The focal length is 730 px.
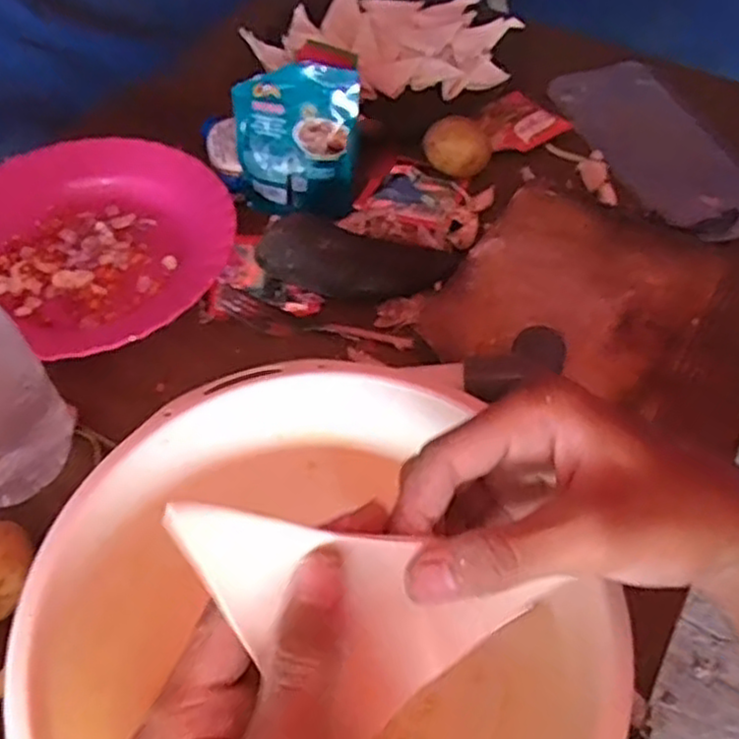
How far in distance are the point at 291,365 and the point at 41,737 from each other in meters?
0.193

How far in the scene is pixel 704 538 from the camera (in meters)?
0.227

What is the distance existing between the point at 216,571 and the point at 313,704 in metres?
0.044

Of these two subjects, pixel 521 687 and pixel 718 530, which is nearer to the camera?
pixel 718 530

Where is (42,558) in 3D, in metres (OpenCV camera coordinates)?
(-0.143, 0.083, 0.323)

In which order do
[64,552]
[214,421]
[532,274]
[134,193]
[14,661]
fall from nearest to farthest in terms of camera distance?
1. [14,661]
2. [64,552]
3. [214,421]
4. [532,274]
5. [134,193]

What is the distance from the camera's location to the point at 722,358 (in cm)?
50.6

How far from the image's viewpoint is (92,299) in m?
0.531

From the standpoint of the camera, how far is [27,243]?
22.15 inches

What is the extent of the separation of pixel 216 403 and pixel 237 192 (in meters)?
0.276

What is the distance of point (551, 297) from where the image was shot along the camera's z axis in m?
0.520

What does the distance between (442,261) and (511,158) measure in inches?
6.06

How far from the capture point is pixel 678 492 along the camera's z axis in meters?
0.232

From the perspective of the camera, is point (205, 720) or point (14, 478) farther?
point (14, 478)

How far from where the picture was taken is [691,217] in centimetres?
56.9

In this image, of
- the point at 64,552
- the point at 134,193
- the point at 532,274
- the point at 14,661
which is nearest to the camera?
the point at 14,661

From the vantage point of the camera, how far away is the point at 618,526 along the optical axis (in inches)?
8.71

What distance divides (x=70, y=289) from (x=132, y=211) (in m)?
0.088

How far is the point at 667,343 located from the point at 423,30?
39.8 cm

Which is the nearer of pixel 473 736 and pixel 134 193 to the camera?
pixel 473 736

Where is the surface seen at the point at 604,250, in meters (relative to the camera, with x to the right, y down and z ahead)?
(0.177, -0.090, 0.549)

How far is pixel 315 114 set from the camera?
0.527 m

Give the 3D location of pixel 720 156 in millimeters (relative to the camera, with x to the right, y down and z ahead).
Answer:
(302, -183, 625)
